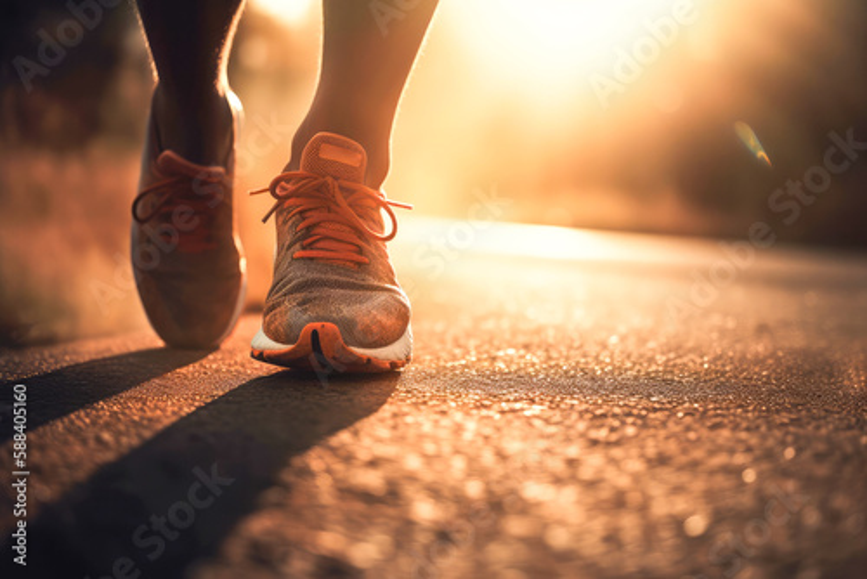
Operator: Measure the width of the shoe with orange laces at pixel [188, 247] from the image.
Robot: approx. 3.3 in
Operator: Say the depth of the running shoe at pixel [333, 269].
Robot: approx. 32.5 in
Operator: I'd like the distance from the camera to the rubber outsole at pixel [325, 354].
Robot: approx. 30.2 in
